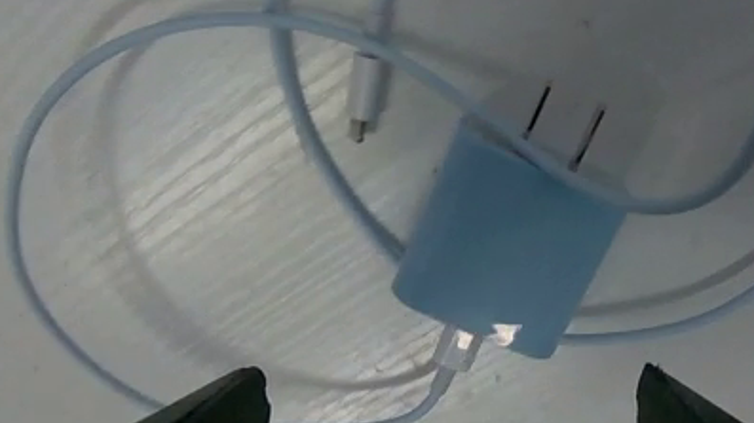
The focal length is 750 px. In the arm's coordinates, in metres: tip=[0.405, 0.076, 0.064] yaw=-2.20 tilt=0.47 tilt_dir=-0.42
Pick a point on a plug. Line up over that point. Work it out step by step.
Plug: at (508, 243)
Going straight down, the gripper lands at: (464, 333)
Offset right in the picture ≈ 0.009 m
Offset up in the picture ≈ 0.023 m
Picture right, in the arm's axes = (cos(yaw), sin(yaw)) = (cos(-2.20), sin(-2.20)) = (-0.589, -0.808)
Picture up, in the arm's axes = (-sin(yaw), cos(yaw)) = (0.808, -0.589)
Move = offset right * picture right + offset up * picture up = 0.009 * (-0.589, -0.808) + 0.023 * (0.808, -0.589) = (0.013, -0.021) m
Target = tip + move = (0.405, 0.076) + (0.013, -0.021) = (0.418, 0.055) m
Length of the move = sqrt(0.013^2 + (-0.021)^2) = 0.025 m
Lined up to begin with (within 0.02 m)? 0.025 >= 0.02, so no
